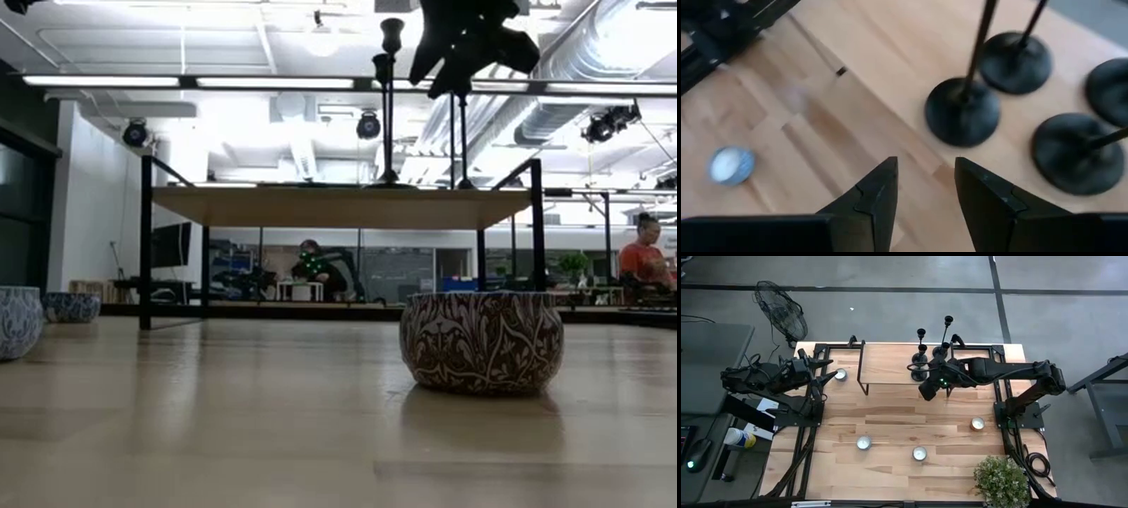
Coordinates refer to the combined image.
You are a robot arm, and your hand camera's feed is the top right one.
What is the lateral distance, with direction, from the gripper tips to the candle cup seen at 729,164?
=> About 11.7in to the left, I think.
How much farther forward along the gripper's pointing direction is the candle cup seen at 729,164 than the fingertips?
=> About 8.5in along the axis.
